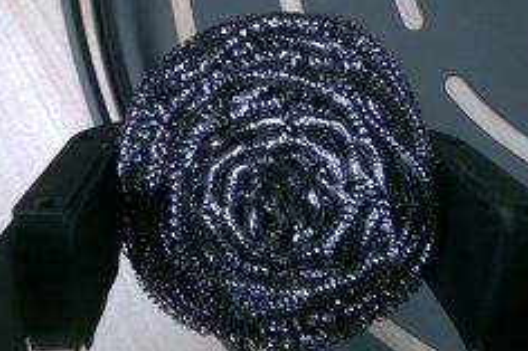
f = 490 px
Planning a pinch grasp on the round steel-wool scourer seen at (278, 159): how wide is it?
About 51 millimetres across.
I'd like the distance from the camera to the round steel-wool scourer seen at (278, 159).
Maybe 76 millimetres.
